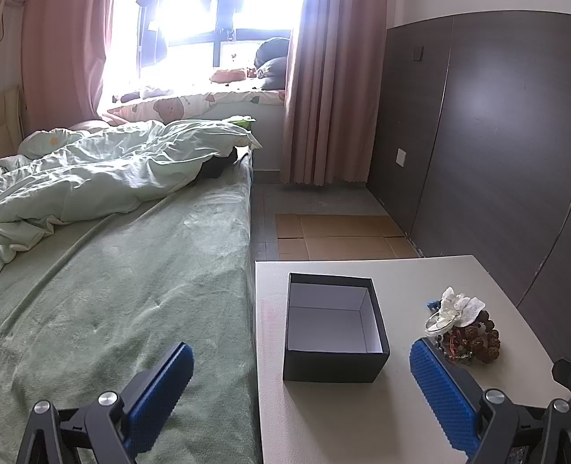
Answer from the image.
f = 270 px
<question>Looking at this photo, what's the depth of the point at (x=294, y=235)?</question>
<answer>1.36 m</answer>
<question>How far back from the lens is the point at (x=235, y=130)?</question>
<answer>0.85 m</answer>
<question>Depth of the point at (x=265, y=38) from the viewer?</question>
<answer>2.02 m</answer>
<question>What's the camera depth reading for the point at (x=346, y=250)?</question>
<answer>1.27 m</answer>
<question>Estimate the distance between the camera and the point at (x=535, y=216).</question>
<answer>0.56 m</answer>
